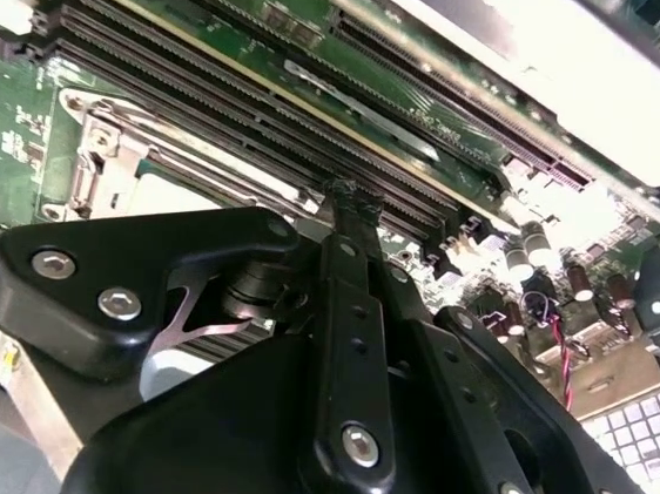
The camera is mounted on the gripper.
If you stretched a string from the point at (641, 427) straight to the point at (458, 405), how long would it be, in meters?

About 0.123 meters

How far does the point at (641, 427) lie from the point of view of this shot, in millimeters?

About 160 millimeters

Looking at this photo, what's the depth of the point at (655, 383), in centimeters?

About 16.0 centimeters

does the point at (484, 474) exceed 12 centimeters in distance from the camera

No

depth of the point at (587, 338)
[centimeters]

About 17.8 centimeters

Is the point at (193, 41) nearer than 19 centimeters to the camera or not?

Yes

